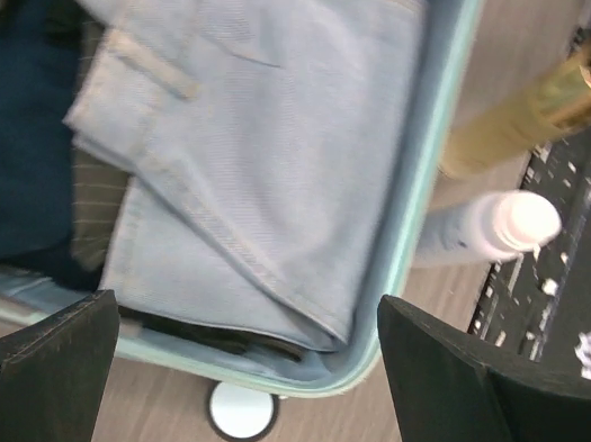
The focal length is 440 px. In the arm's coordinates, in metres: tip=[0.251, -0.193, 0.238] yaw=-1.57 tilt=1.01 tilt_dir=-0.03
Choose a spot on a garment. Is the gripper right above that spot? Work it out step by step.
Garment: pixel (249, 98)
Where the gripper would land: (238, 303)
Offset right in the picture ≈ 0.004 m
Offset up in the picture ≈ 0.134 m
Picture right, in the arm's axes = (cos(yaw), sin(yaw)) = (cos(-1.57), sin(-1.57)) = (0.001, -1.000)
Picture up, in the arm's axes = (-sin(yaw), cos(yaw)) = (1.000, 0.001)
Move = offset right * picture right + offset up * picture up = 0.004 * (0.001, -1.000) + 0.134 * (1.000, 0.001) = (0.134, -0.004) m
Target = tip + move = (0.251, -0.193) + (0.134, -0.004) = (0.385, -0.197) m
Length of the move = sqrt(0.134^2 + (-0.004)^2) = 0.134 m
Lined up (within 0.02 m)? 0.134 >= 0.02, so no
